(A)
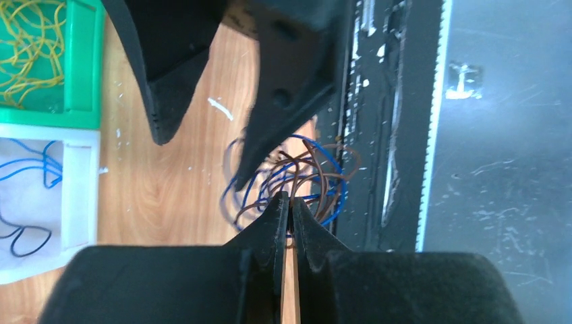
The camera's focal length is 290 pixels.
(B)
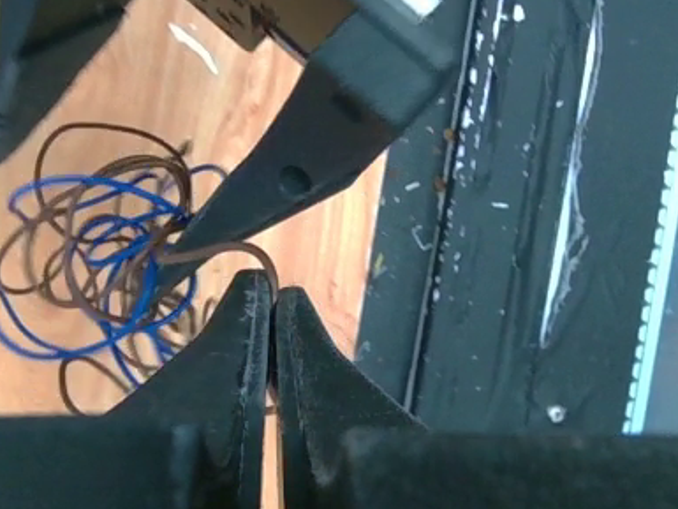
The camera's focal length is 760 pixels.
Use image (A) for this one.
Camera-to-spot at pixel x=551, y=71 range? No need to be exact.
42 centimeters
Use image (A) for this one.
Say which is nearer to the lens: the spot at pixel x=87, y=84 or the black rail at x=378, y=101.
the spot at pixel x=87, y=84
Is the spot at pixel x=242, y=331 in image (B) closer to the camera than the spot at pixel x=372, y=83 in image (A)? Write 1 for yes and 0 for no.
1
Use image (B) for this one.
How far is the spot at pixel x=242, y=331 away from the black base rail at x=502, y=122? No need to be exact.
34 centimeters
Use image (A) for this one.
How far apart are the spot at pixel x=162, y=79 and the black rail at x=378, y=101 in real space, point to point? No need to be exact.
28 centimeters
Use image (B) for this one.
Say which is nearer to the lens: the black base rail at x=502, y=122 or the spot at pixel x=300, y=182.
the spot at pixel x=300, y=182
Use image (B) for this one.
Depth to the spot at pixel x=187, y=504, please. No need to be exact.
4 centimeters
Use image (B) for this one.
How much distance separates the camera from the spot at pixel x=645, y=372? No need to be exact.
44 centimeters
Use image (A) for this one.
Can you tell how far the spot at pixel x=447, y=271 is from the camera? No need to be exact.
3 centimeters
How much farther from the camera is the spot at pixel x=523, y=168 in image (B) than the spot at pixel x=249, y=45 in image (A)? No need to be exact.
10 centimeters
